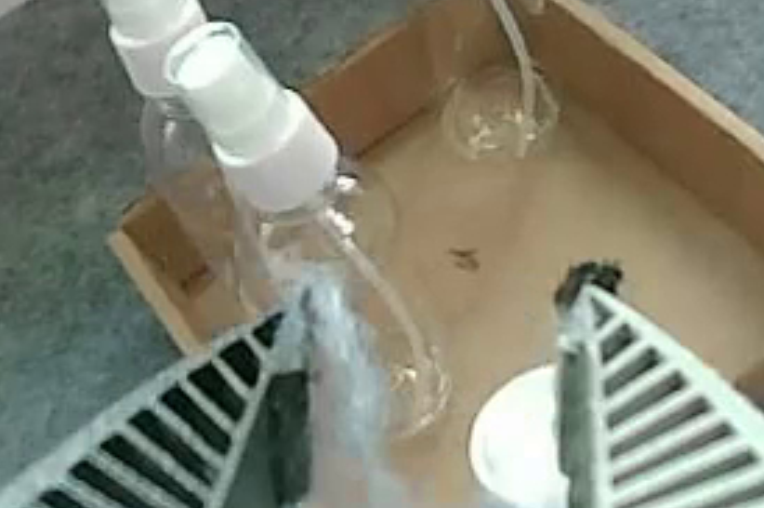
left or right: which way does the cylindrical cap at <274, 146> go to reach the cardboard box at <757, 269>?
right

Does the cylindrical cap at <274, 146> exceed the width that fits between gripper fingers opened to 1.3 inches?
no

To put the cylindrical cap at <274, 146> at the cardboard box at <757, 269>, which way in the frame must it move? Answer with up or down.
down

